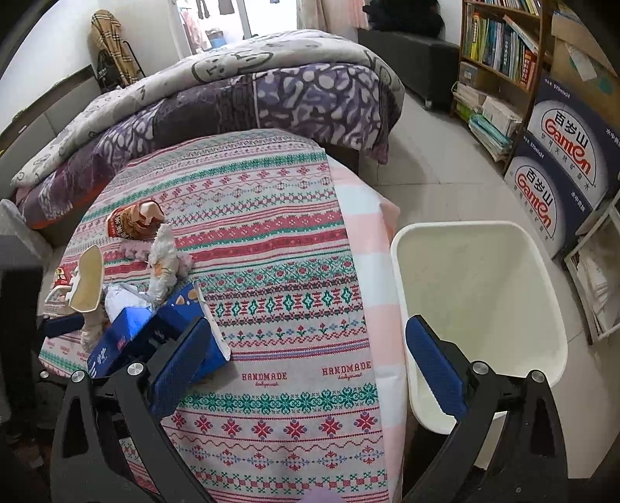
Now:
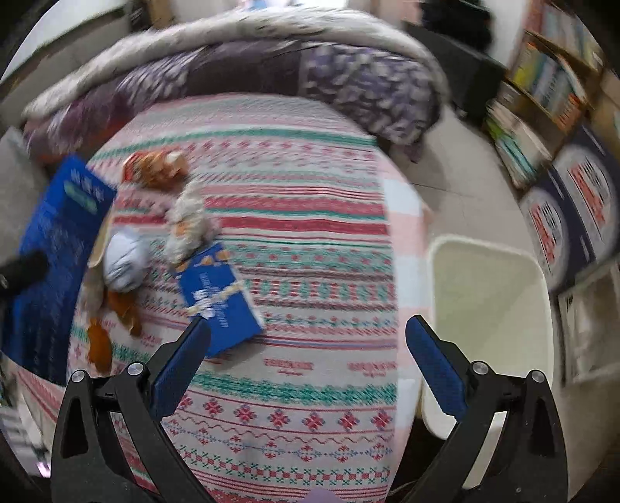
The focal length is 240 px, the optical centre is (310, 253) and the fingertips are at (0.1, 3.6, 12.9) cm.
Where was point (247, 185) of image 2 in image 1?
[212, 221]
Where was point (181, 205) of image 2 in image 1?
[155, 249]
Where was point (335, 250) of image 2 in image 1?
[295, 263]
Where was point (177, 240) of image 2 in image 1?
[156, 280]
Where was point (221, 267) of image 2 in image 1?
[191, 305]
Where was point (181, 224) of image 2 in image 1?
[157, 266]
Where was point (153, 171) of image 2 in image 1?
[131, 222]
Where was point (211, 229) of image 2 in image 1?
[184, 265]
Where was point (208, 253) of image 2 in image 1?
[183, 292]
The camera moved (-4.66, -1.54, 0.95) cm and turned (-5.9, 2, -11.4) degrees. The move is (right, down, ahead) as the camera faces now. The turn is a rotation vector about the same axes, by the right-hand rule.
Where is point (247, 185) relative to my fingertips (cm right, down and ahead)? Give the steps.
Match in image 1: (212, 221)
Lens distortion: too large to triangulate
Estimated depth ≈ 26.8 cm
Right of the camera ≈ -7.4 cm
Down from the camera ≈ -7.9 cm
From the fingertips = (right, down, depth) - fingertips = (-7.4, -7.9, 26.8) - (0.1, 3.6, 12.9) = (-7.5, -11.5, 13.9) cm
Between the fingers? no
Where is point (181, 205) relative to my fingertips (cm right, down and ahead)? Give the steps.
Match in image 1: (155, 249)
Lens distortion: too large to triangulate
Estimated depth ≈ 20.4 cm
Right of the camera ≈ -12.4 cm
Down from the camera ≈ -4.6 cm
From the fingertips = (right, down, depth) - fingertips = (-12.4, -4.6, 20.4) - (0.1, 3.6, 12.9) = (-12.5, -8.2, 7.5) cm
Between the fingers? no
